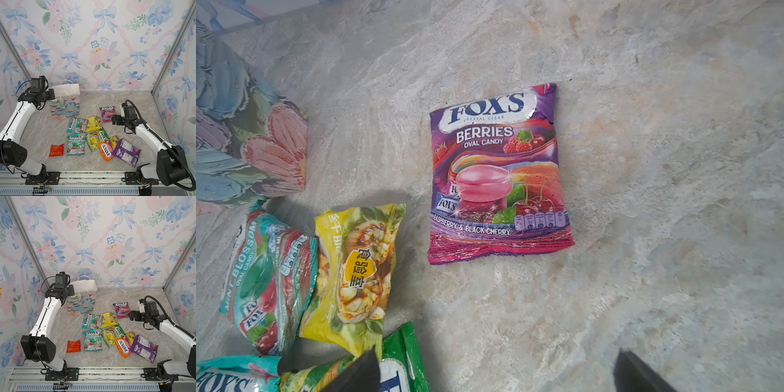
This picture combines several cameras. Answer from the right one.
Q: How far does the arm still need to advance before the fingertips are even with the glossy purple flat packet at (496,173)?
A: ~5.7 in
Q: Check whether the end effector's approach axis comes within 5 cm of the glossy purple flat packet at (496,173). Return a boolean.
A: True
